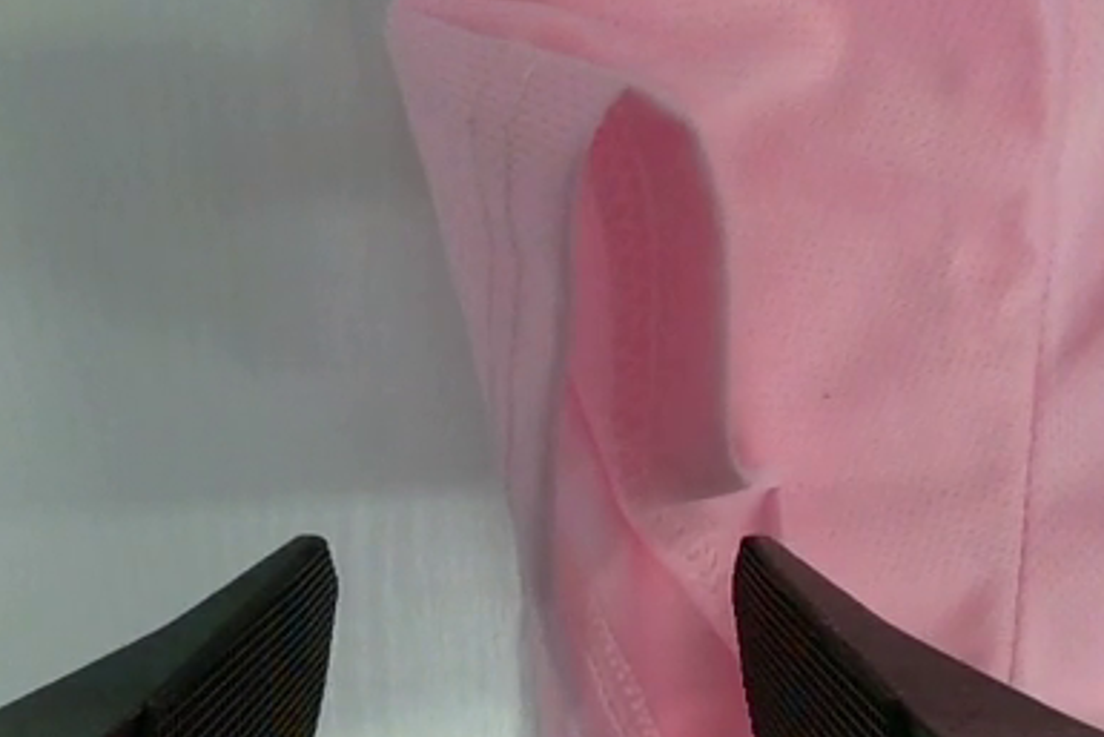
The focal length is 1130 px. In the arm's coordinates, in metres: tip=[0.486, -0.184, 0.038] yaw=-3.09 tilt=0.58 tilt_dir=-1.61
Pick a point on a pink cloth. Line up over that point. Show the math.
Pink cloth: at (910, 150)
Where the gripper would land: (524, 499)
Gap right in the picture ≈ 0.055 m
Gap up in the picture ≈ 0.050 m
Picture right, in the arm's axes = (cos(yaw), sin(yaw)) = (cos(-3.09), sin(-3.09)) = (-0.999, -0.052)
Picture up, in the arm's axes = (-sin(yaw), cos(yaw)) = (0.052, -0.999)
Move = gap right · picture right + gap up · picture up = 0.055 · (-0.999, -0.052) + 0.050 · (0.052, -0.999) = (-0.052, -0.053) m
Target = tip + move = (0.486, -0.184) + (-0.052, -0.053) = (0.434, -0.237) m
Length of the move = √((-0.052)² + (-0.053)²) = 0.074 m
Lined up before the move (within 0.02 m)? 0.074 ≥ 0.02, so no
